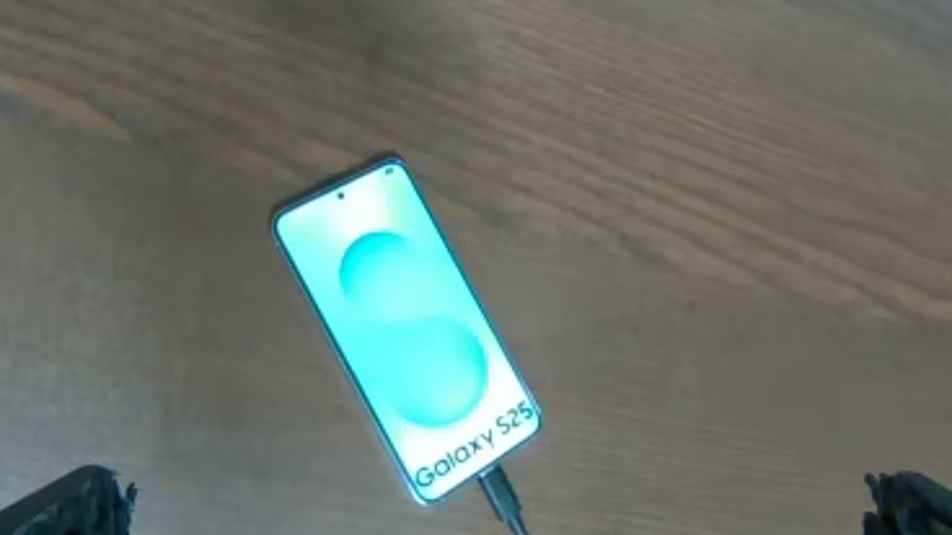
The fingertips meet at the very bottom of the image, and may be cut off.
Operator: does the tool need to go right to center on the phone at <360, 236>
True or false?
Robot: False.
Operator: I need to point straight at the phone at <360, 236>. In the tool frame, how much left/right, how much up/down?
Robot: 61 millimeters left / 102 millimeters down.
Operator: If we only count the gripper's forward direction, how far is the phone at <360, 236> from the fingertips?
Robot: 270 millimeters.
